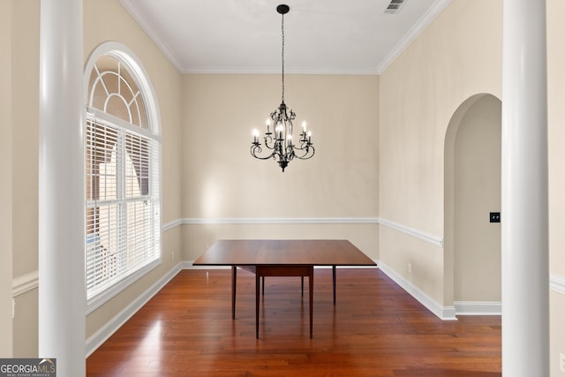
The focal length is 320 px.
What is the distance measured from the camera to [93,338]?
2.49 meters

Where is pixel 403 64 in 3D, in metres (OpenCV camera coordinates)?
(1.53, -1.56, 3.97)

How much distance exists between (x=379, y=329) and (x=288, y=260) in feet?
3.50

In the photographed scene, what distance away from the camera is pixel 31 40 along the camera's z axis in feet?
6.16

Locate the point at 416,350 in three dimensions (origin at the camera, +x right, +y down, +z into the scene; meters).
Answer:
(1.06, 1.28, 2.51)

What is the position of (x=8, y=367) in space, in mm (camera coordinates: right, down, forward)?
(-1277, 835, 1472)

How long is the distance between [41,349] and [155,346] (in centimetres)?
156

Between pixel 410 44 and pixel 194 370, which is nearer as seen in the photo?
pixel 194 370

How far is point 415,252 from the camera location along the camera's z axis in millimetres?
3670

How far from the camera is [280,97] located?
4828mm

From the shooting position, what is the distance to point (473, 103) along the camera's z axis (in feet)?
9.61

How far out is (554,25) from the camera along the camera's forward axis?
72.1 inches

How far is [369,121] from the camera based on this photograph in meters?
4.87

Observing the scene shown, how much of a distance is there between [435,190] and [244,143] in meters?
2.79

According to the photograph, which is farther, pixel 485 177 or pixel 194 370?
pixel 485 177

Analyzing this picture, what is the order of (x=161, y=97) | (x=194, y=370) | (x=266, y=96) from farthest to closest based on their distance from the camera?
1. (x=266, y=96)
2. (x=161, y=97)
3. (x=194, y=370)

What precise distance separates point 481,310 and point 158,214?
147 inches

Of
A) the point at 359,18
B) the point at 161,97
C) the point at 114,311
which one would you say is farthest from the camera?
the point at 161,97

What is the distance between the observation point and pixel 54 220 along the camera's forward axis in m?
1.14

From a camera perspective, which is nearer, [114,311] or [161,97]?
[114,311]

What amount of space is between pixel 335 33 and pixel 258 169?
7.05 feet

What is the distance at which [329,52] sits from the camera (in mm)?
4219

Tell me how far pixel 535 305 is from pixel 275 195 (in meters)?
3.81
